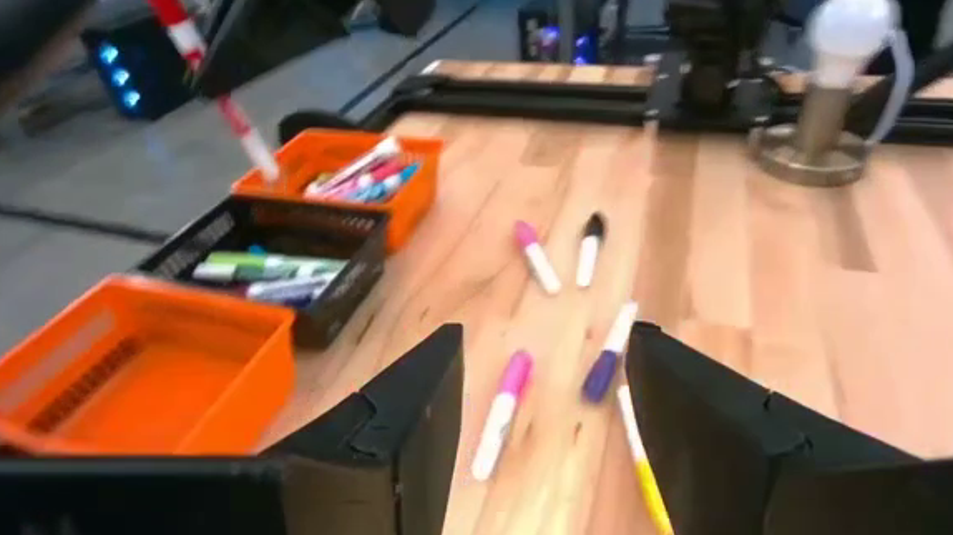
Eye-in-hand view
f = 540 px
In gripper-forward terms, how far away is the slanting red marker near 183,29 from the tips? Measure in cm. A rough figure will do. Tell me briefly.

Roughly 19 centimetres ahead of the tips.

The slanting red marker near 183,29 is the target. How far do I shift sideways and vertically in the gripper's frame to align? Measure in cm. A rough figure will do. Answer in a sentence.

You'd move 17 centimetres to the left and 7 centimetres up.

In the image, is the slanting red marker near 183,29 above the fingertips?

Yes.

